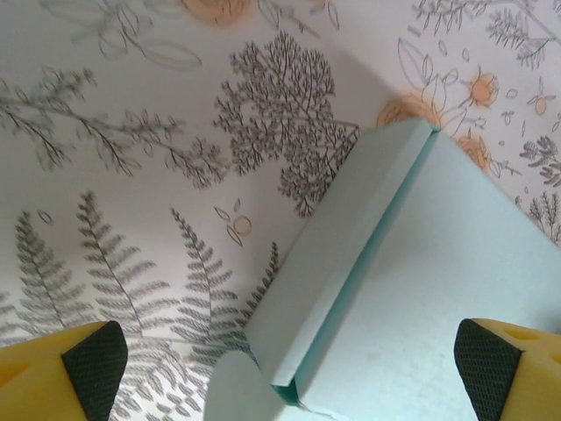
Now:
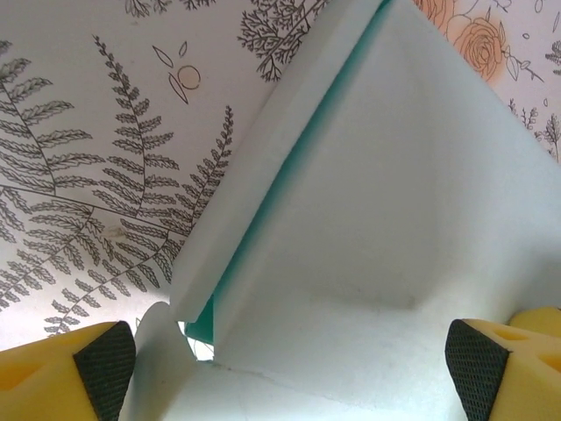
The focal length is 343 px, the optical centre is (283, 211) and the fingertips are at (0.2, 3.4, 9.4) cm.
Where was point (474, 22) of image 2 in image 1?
[459, 141]
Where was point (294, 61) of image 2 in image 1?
[327, 196]
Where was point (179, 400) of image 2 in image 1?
out of view
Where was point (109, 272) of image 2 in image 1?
[183, 393]
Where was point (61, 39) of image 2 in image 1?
[147, 215]
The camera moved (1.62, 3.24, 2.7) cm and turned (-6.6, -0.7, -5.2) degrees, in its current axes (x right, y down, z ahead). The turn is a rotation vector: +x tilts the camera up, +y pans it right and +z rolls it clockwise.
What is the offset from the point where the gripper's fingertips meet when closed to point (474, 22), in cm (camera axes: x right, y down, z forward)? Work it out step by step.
In image 1: (459, 141)
Lens distortion: small
Without the rotation = (459, 141) rotated by (6.6, 0.7, 5.2) degrees = (477, 115)
Shift in y = 115 − 22 = 93 px
Pixels from centre = 115 − 211 = -96 px
Depth = (focal length × move down − pixels from centre × move ahead) ÷ shift = (343 × 3.24 − (-96) × 2.7) ÷ 93 = (1111.32 − (-259.2)) ÷ 93 = 1370.52 ÷ 93 = 14.7 cm
Right of the camera ≈ 8.3 cm
Down from the camera ≈ -8.2 cm
From the fingertips = (right, down, depth) − fingertips = (8.3, -8.2, 14.7) − (0.2, 3.4, 9.4) = (8.1, -11.6, 5.3) cm
Between the fingers? no
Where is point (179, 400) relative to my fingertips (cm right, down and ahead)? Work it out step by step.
In image 1: out of view, so can't triangulate
Depth ≈ 8.9 cm
Right of the camera = (x − centre x) × depth ÷ focal length = (179 − 283) × 8.9 ÷ 343 = -2.7 cm
Down from the camera = (y − centre y) × depth ÷ focal length = (400 − 211) × 8.9 ÷ 343 = 4.9 cm
From the fingertips = (right, down, depth) − fingertips = (-2.7, 4.9, 8.9) − (0.2, 3.4, 9.4) = (-2.9, 1.5, -0.5) cm
Between the fingers? maybe
